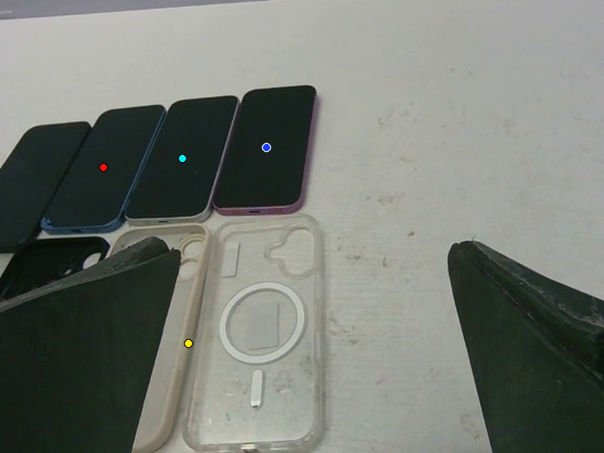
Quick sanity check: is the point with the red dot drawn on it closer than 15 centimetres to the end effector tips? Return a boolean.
False
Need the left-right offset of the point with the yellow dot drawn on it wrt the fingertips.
Left 7.8 centimetres
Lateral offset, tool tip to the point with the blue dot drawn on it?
Left 4.2 centimetres
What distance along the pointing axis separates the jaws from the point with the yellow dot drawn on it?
About 3.3 centimetres
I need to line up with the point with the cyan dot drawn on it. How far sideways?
Left 11.3 centimetres
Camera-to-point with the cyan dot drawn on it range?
About 40.3 centimetres
